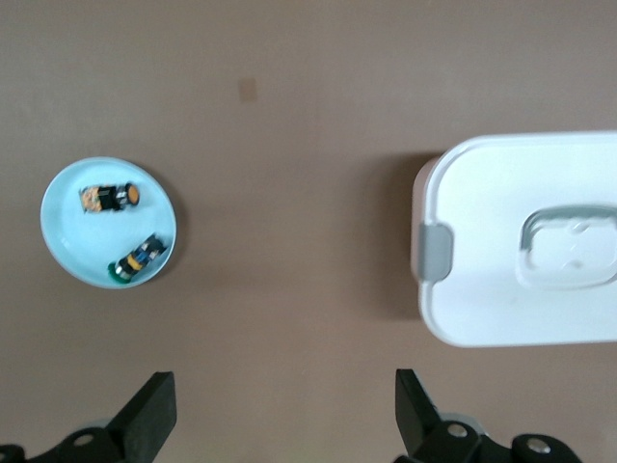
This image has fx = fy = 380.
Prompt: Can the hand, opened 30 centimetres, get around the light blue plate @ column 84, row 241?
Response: Yes.

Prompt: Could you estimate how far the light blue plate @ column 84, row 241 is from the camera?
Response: 54.4 centimetres.

